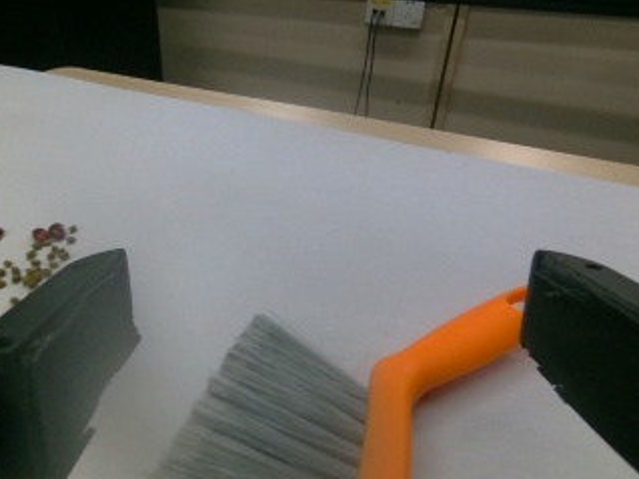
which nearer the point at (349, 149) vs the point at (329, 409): point at (329, 409)
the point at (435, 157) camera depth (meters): 0.379
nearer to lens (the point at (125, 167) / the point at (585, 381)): point at (585, 381)
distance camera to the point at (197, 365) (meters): 0.187
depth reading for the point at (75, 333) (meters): 0.066
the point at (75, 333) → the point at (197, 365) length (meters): 0.129
